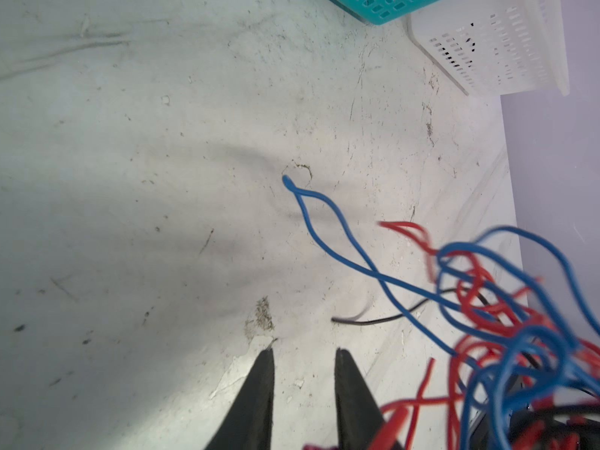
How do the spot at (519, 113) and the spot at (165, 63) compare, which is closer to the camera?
The spot at (165, 63).
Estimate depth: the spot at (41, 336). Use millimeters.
93 millimetres.
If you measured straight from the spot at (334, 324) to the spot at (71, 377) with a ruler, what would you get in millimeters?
137 millimetres.
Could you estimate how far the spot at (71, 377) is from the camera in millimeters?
97 millimetres.
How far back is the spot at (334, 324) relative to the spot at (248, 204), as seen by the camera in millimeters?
32 millimetres.
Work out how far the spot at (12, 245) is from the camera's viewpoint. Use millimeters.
91 millimetres.
